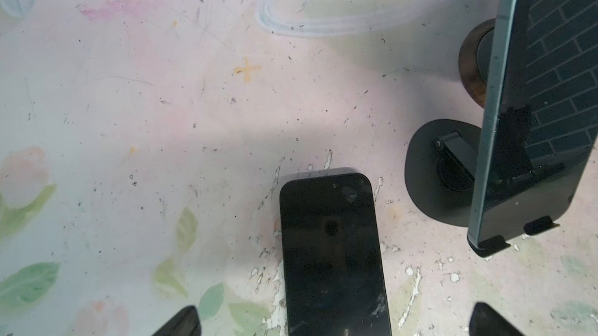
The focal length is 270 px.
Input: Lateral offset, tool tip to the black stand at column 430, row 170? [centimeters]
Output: About 8.3 centimeters right, I think.
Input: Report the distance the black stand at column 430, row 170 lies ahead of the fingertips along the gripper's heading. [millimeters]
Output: 136 millimeters more.
